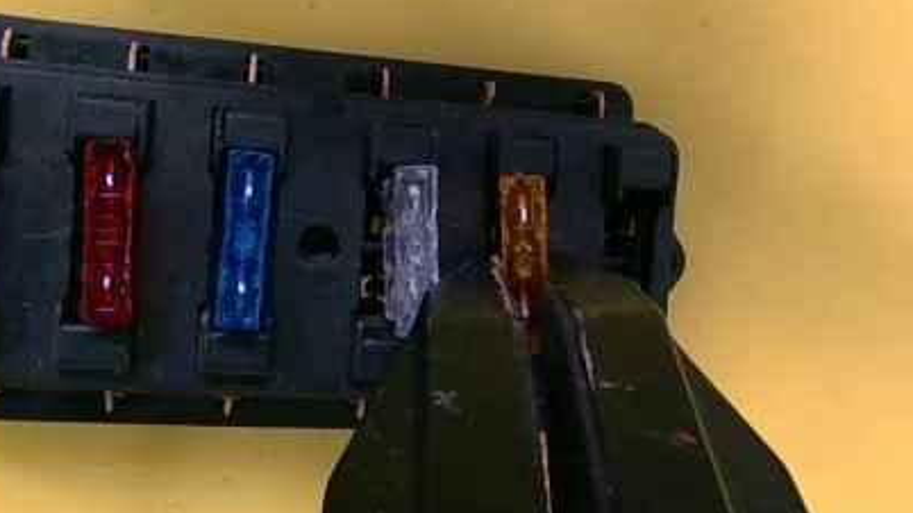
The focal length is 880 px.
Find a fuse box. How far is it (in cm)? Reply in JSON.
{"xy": [160, 230], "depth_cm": 9.9}
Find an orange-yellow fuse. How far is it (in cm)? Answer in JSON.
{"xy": [523, 191], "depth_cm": 10.3}
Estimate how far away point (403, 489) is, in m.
0.06
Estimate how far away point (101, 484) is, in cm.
11.9
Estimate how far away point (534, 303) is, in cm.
9.4
